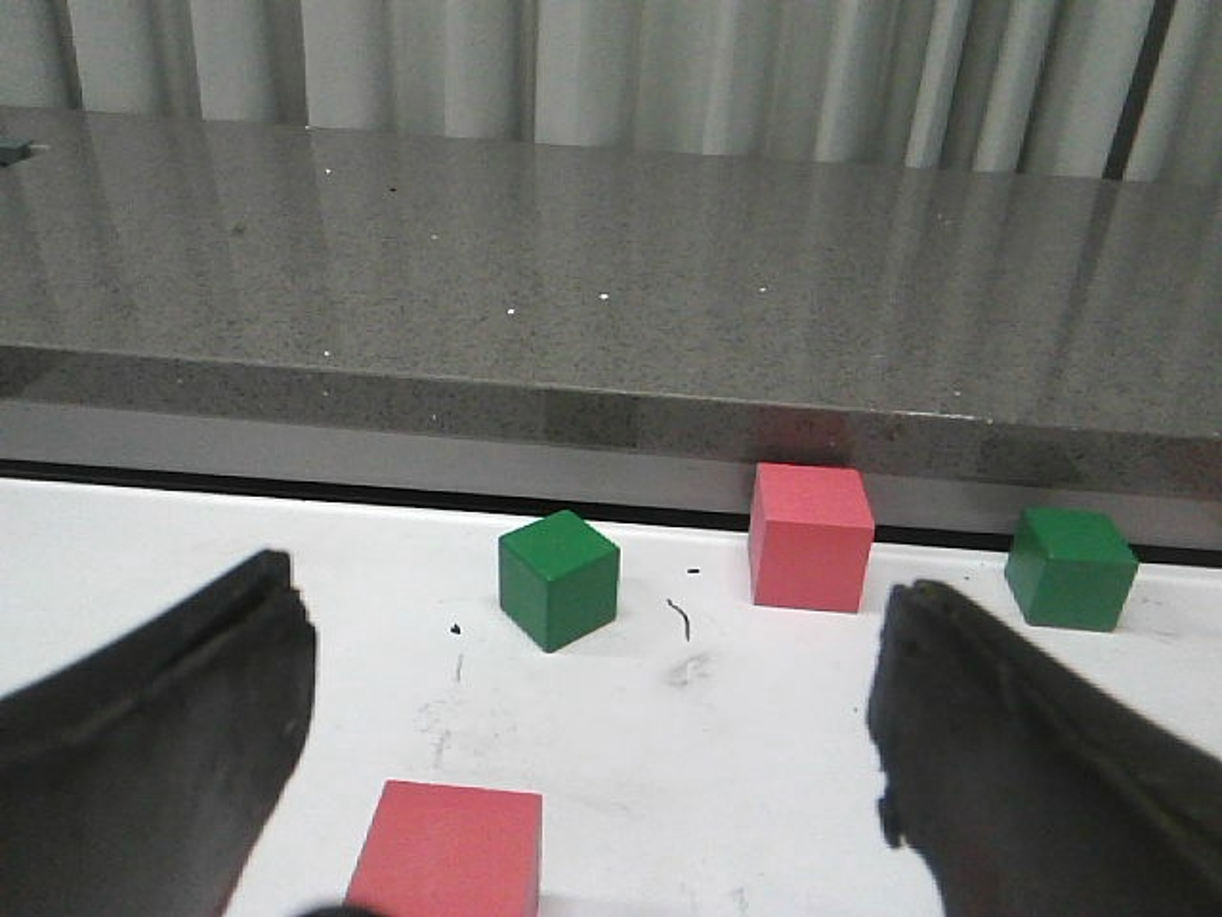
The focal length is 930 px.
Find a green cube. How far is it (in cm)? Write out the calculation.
Position in the image: (558, 564)
Endpoints: (533, 524), (587, 632)
Span in the image = √((587 - 533)² + (632 - 524)²) = 121 px
Real span ≈ 6.5 cm
Distance from the camera = focal length × real span / span in the image = 930 × 6.5 / 121 = 50.0 cm
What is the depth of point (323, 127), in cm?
115.2
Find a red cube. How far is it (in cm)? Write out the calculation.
Position in the image: (812, 520)
Endpoints: (806, 609), (816, 466)
Span in the image = √((816 - 806)² + (609 - 466)²) = 143 px
Real span ≈ 8.3 cm
Distance from the camera = focal length × real span / span in the image = 930 × 8.3 / 143 = 54.0 cm
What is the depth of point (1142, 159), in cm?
110.5
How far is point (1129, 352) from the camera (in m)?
0.650
